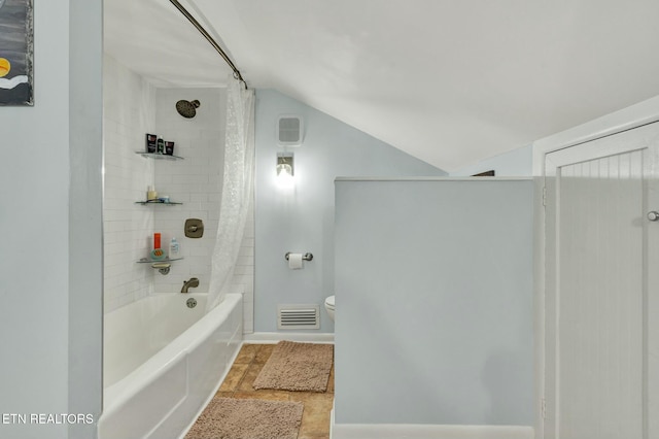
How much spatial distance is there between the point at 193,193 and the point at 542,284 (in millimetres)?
2344

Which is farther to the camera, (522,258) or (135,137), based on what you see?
(135,137)

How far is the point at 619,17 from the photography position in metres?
0.89

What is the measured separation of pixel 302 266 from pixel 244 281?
0.56m

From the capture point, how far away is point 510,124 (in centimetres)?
170

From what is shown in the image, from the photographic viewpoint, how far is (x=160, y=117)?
2277mm

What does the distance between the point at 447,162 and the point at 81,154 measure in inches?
103

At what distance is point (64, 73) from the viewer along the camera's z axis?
2.78ft

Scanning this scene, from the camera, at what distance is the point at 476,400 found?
5.73ft

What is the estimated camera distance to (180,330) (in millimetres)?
2289

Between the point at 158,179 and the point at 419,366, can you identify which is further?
the point at 158,179

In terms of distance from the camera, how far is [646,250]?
3.63 ft

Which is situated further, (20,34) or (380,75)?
(380,75)

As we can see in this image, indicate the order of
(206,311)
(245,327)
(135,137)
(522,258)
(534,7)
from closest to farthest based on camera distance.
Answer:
1. (534,7)
2. (522,258)
3. (135,137)
4. (206,311)
5. (245,327)

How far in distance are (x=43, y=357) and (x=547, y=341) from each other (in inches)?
77.3

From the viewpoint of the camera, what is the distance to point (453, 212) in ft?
5.72

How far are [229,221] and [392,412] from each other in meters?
1.79

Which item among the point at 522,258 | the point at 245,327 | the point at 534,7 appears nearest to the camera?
the point at 534,7

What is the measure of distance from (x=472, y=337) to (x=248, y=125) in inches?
98.0

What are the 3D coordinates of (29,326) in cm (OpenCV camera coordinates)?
(-74, 26, 84)

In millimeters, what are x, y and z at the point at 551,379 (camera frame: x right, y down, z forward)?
(1051, 758, 1624)

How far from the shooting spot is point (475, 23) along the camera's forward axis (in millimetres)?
1166

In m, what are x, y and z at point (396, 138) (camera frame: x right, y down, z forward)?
(0.57, -0.69, 2.91)
